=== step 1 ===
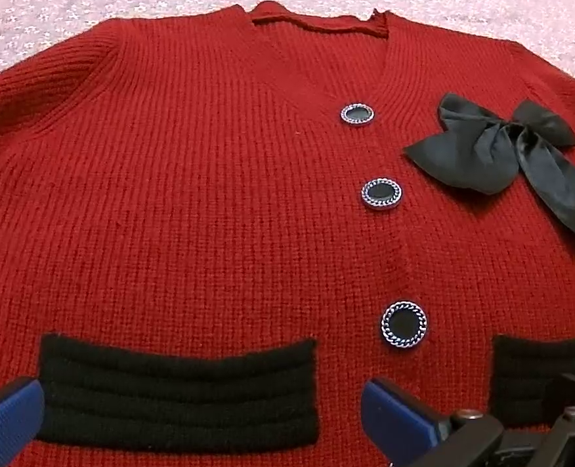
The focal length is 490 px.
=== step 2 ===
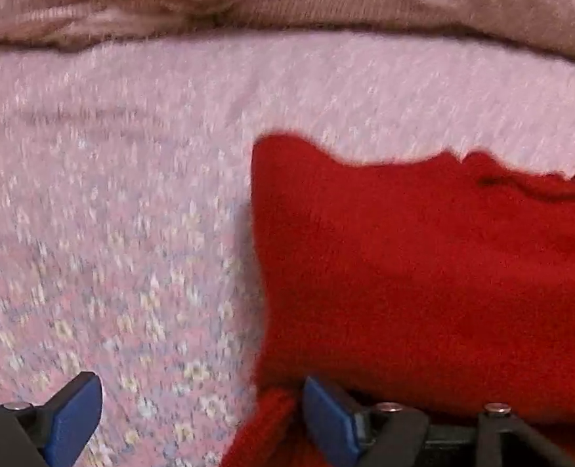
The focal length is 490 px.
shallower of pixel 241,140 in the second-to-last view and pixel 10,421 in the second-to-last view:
Pixel 10,421 in the second-to-last view.
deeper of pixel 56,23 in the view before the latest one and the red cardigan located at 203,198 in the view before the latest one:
Pixel 56,23 in the view before the latest one.
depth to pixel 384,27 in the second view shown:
62.6 cm.
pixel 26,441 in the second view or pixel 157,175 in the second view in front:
Pixel 26,441 in the second view.
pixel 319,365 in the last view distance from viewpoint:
16.8 cm.
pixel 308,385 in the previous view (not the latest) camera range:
20.7 cm.
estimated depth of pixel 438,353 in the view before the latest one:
22.0 cm.
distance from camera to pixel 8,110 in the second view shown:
41.5 cm.
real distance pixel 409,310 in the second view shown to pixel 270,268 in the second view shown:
6.1 cm.
